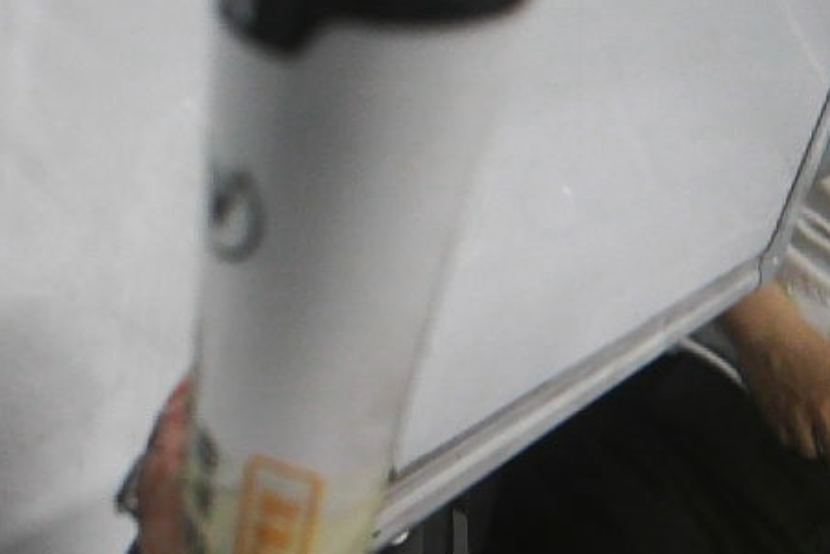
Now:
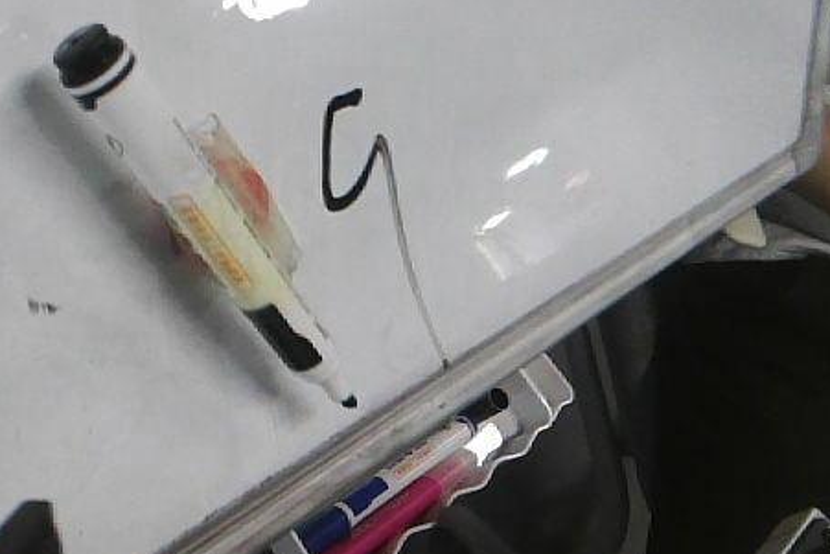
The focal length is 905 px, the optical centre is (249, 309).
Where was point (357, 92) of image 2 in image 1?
hidden
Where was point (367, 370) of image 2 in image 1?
hidden
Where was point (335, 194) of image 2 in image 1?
hidden
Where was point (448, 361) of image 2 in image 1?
[396, 474]
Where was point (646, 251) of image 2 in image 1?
[620, 351]
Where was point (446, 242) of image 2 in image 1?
[439, 315]
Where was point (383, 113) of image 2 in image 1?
hidden
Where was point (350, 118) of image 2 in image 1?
hidden
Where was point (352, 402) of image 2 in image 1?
hidden
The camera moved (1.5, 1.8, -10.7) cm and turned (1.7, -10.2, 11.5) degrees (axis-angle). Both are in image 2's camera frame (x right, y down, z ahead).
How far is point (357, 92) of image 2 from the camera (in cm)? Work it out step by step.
Same point in image 1: hidden, so can't triangulate
Depth by eye ≈ 26.3 cm
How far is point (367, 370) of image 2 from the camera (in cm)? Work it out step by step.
Same point in image 1: hidden, so can't triangulate
Depth by eye ≈ 29.7 cm
